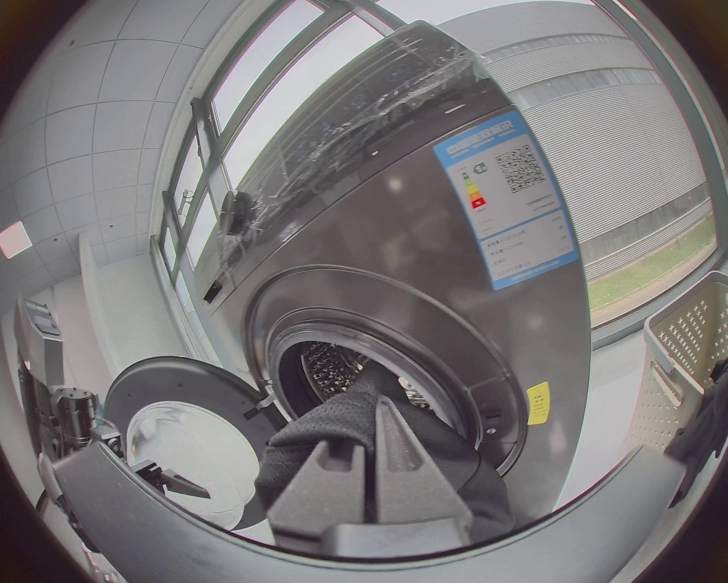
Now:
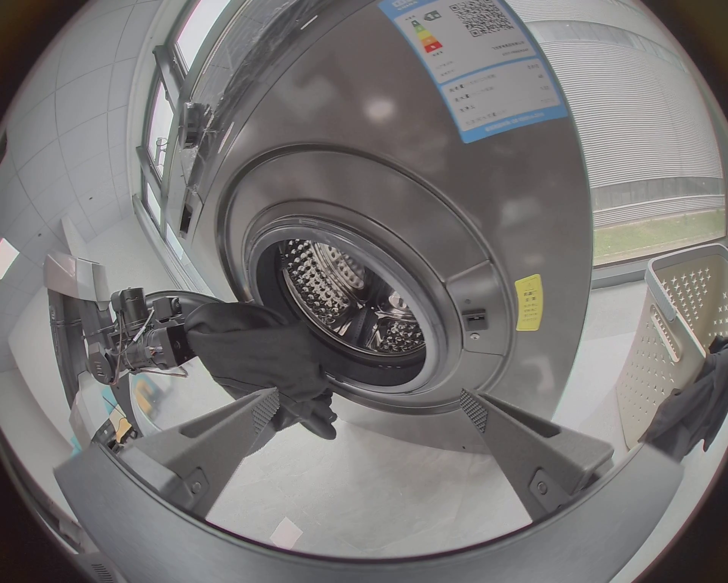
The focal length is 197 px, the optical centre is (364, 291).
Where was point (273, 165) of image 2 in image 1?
[314, 276]
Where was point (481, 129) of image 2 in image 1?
[508, 278]
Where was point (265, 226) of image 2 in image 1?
[298, 325]
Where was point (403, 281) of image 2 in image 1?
[428, 387]
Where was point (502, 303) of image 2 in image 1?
[516, 405]
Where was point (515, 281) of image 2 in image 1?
[527, 389]
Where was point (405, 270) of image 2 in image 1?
[431, 379]
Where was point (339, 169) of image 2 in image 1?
[379, 295]
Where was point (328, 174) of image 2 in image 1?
[369, 296]
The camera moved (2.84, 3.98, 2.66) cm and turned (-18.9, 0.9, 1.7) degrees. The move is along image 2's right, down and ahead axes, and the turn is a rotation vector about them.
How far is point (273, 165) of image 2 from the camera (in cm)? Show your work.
Match in image 1: (314, 276)
Lens distortion: too large to triangulate
Depth by eye ≈ 15.2 cm
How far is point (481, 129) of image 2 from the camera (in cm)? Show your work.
Match in image 1: (508, 278)
Lens distortion: too large to triangulate
Depth by eye ≈ 8.0 cm
